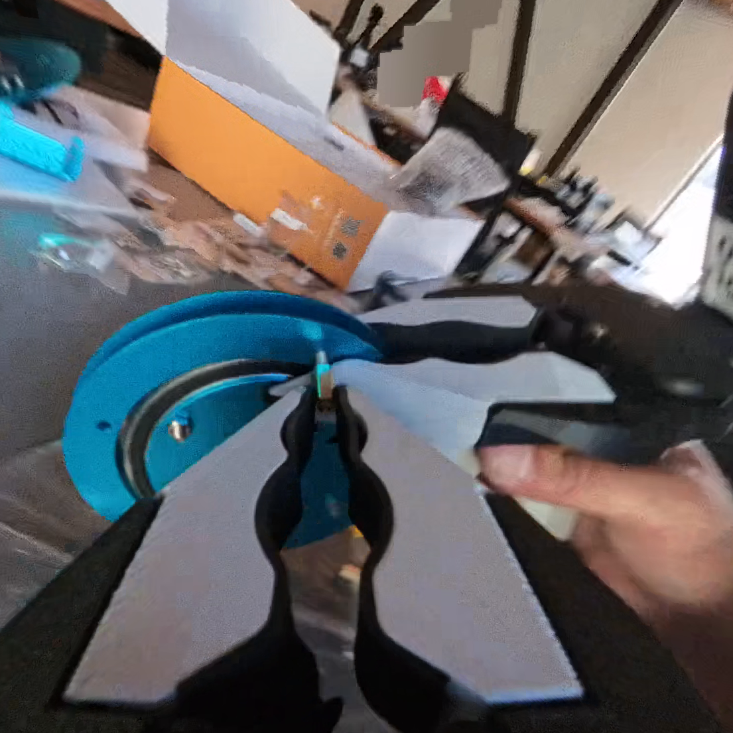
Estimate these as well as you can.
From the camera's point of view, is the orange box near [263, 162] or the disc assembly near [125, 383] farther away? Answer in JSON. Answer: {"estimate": "orange box"}
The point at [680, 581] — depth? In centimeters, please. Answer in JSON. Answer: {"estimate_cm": 19.0}
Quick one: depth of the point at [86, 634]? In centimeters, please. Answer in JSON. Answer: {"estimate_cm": 6.3}
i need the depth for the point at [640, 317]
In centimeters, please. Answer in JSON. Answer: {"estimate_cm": 20.2}
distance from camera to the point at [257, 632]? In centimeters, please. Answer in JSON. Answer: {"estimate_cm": 6.5}
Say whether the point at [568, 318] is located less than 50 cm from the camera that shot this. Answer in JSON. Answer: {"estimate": true}
